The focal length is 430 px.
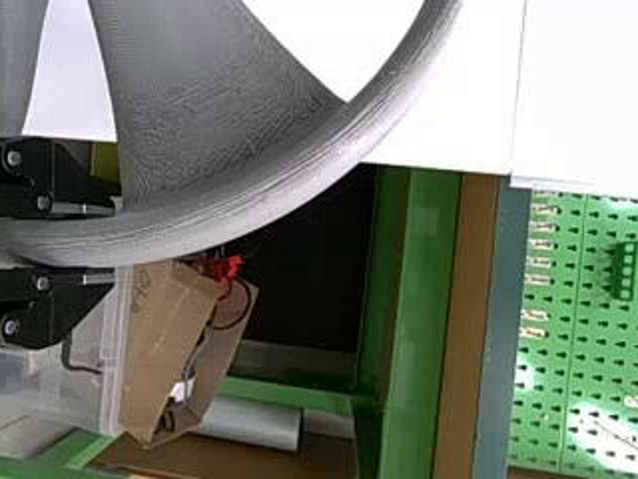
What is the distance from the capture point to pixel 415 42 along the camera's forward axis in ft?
0.426

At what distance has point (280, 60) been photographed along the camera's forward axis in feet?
0.455

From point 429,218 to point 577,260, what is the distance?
3.064 feet

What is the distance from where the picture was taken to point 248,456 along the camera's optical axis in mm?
1114

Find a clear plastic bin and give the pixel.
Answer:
[50, 394]

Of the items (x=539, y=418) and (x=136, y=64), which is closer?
(x=136, y=64)

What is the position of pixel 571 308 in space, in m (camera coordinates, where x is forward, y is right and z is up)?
(1.238, 0.696, -0.191)

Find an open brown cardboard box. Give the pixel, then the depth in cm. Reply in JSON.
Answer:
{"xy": [156, 350], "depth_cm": 71.0}

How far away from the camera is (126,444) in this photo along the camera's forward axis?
1.084 meters

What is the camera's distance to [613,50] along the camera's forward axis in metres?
0.400

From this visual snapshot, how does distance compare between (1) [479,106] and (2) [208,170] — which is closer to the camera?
(2) [208,170]

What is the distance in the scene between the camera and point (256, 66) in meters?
0.138

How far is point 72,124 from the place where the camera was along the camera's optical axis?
422 millimetres

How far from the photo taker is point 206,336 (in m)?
0.854

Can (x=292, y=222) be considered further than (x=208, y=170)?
Yes

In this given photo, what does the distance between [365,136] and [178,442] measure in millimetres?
1227

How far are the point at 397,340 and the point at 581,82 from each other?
1.042 feet

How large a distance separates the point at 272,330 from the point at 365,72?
1.032 metres

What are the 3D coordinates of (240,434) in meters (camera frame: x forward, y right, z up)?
(1.122, -0.210, -0.517)
